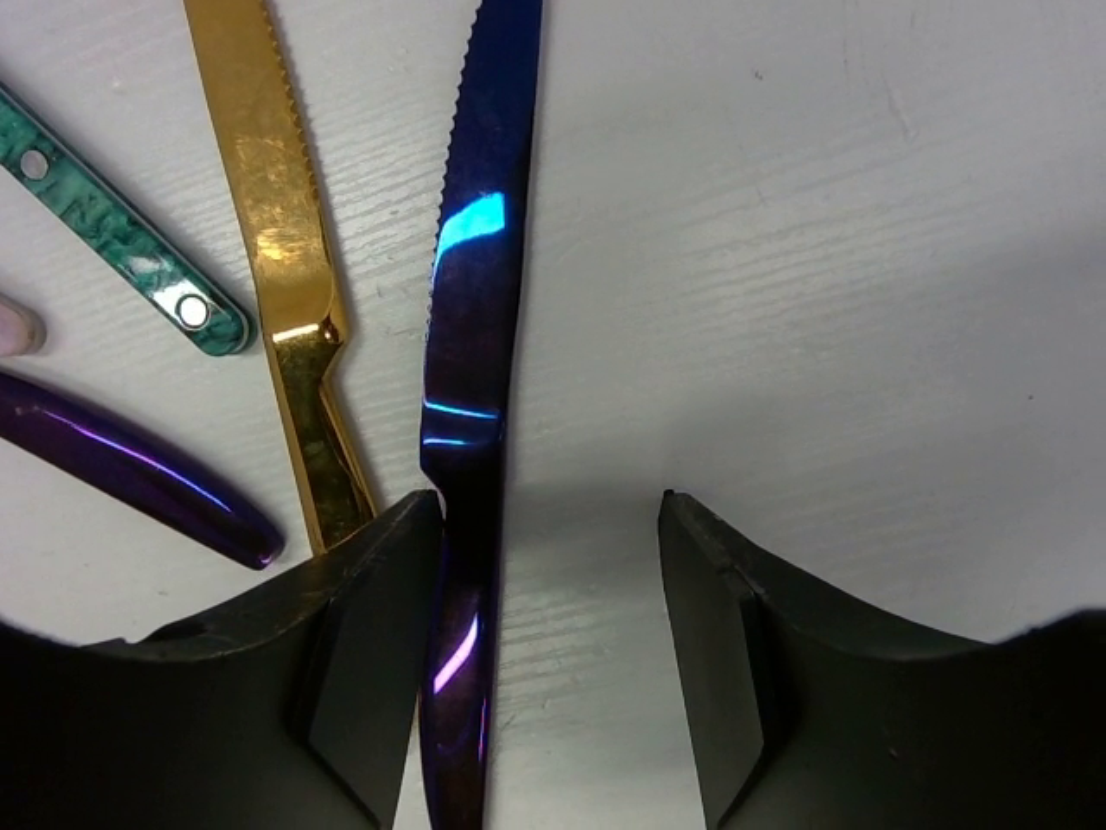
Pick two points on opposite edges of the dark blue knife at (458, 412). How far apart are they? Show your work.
True size ≈ 1.8 cm
Endpoints: (423, 410), (506, 416)
Size in pixels = √((506 − 423)² + (416 − 410)²) = 83 px
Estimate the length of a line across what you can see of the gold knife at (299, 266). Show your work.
True size ≈ 1.8 cm
Endpoints: (255, 277), (332, 258)
Size in pixels = √((332 − 255)² + (277 − 258)²) = 79 px
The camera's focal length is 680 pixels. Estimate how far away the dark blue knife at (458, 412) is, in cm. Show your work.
Distance = focal length × true size / size in pixels = 680 × 1.8 / 83 = 14.7 cm
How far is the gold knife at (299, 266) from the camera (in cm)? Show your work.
Distance = focal length × true size / size in pixels = 680 × 1.8 / 79 = 15.5 cm
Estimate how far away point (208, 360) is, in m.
0.15
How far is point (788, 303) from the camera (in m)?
0.14
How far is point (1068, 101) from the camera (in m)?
0.13
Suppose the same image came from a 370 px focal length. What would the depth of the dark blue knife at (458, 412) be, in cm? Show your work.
Distance = focal length × true size / size in pixels = 370 × 1.8 / 83 = 8.0 cm
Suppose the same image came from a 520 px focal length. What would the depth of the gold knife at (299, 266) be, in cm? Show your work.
Distance = focal length × true size / size in pixels = 520 × 1.8 / 79 = 11.8 cm
